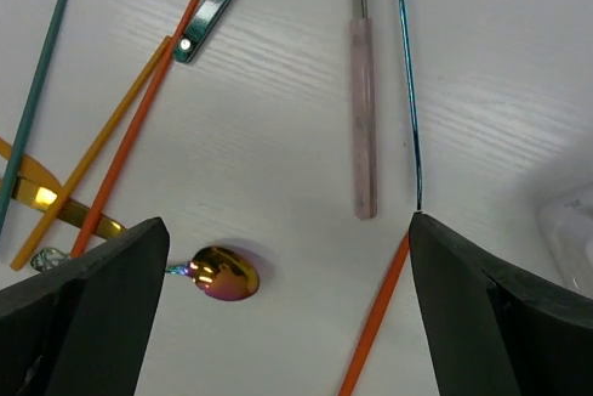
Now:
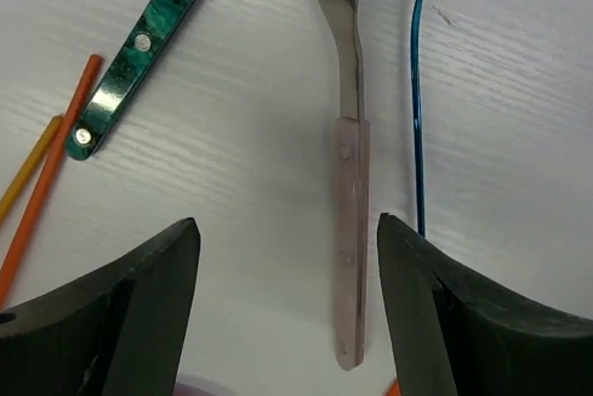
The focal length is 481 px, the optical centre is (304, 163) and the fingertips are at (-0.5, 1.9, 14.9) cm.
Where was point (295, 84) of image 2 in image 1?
[322, 1]
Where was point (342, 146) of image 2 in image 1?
[354, 36]
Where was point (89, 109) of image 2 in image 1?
[190, 25]
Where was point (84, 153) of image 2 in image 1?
[185, 56]
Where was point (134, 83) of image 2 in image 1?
[219, 8]
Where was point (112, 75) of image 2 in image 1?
out of view
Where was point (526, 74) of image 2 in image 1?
out of view
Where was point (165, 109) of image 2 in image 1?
[238, 28]
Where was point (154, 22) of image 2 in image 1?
out of view
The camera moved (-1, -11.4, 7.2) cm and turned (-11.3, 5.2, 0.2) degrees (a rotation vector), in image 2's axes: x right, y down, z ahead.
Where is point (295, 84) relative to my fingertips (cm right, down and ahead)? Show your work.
Same point in image 1: (322, 1)
Lens distortion: small
Corrected for the turn = (322, 1) rotated by (11.3, -5.2, -0.2) degrees = (277, -114)
Shift in y = -114 - 84 = -198 px
Pixels from centre = -114 - 163 = -277 px
Depth = (focal length * move down - pixels from centre * move ahead) / shift = (481 * (-11.4) - (-277) * 7.2) / (-198) = (-5483.4 - (-1994.4)) / (-198) = -3489 / (-198) = 17.6 cm
Right of the camera = (x - centre x) * depth / focal length = (295 - 304) * 17.6 / 481 = -0.3 cm
Down from the camera = (y - centre y) * depth / focal length = (84 - 163) * 17.6 / 481 = -2.9 cm
Offset = (right, down, depth) - fingertips = (-0.3, -2.9, 17.6) - (-0.5, 1.9, 14.9) = (0.2, -4.8, 2.7) cm
If I closed now, would that point be between the fingertips? no
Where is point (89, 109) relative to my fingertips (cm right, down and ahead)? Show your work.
Same point in image 1: (190, 25)
Lens distortion: small
Corrected for the turn = (190, 25) rotated by (11.3, -5.2, -0.2) degrees = (130, -91)
Shift in y = -91 - 109 = -200 px
Pixels from centre = -91 - 163 = -254 px
Depth = (focal length * move down - pixels from centre * move ahead) / shift = (481 * (-11.4) - (-254) * 7.2) / (-200) = (-5483.4 - (-1828.8)) / (-200) = -3654.6 / (-200) = 18.3 cm
Right of the camera = (x - centre x) * depth / focal length = (89 - 304) * 18.3 / 481 = -8.2 cm
Down from the camera = (y - centre y) * depth / focal length = (109 - 163) * 18.3 / 481 = -2.1 cm
Offset = (right, down, depth) - fingertips = (-8.2, -2.1, 18.3) - (-0.5, 1.9, 14.9) = (-7.7, -4.0, 3.4) cm
If I closed now, would that point be between the fingertips? no
